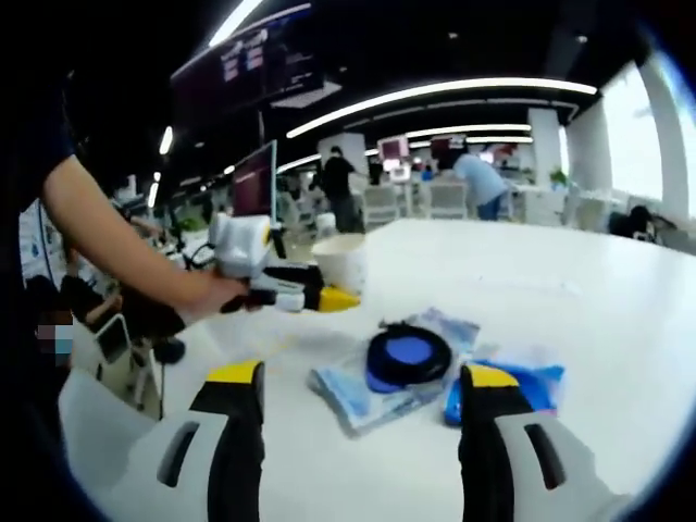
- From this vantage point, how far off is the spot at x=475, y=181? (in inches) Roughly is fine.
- 86 inches
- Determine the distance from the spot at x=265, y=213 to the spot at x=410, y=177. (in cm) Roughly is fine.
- 319 centimetres
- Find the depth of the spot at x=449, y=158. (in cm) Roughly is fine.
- 281 centimetres
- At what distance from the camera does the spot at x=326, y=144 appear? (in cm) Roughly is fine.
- 462 centimetres
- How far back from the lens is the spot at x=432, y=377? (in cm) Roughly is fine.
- 24 centimetres
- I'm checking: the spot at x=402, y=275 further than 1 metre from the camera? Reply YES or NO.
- NO
